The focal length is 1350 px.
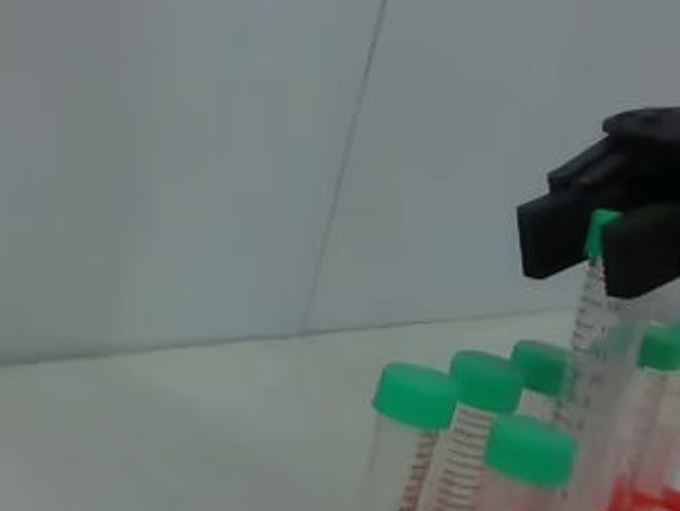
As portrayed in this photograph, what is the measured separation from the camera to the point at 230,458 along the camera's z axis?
1.927ft

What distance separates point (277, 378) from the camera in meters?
0.706

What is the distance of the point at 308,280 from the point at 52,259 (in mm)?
189

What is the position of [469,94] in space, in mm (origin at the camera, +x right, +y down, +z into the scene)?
(76, -95, 831)

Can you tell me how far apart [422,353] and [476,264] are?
4.27 inches

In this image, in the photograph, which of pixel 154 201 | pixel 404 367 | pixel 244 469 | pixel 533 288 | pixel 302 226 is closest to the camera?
pixel 404 367

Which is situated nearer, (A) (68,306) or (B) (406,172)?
(A) (68,306)

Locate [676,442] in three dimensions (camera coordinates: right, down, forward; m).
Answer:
(0.121, 0.069, 0.508)

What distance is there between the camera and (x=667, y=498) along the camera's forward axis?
0.511 meters

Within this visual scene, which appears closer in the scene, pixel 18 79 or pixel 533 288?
pixel 18 79

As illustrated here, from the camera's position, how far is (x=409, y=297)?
0.860 meters

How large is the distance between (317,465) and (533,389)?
8.41 inches

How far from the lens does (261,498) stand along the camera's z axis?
0.554 m

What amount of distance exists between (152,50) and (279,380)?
0.183 meters

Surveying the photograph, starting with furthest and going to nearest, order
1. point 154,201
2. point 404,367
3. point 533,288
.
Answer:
point 533,288 → point 154,201 → point 404,367

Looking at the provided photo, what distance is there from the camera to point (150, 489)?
536mm

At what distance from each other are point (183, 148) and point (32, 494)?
224 millimetres

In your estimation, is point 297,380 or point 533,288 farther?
point 533,288

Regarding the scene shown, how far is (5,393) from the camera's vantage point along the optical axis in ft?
1.945

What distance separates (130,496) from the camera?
20.65 inches

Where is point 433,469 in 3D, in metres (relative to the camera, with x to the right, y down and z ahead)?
(0.026, 0.061, 0.386)

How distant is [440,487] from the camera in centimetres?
38.6

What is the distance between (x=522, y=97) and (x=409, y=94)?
11.4 cm
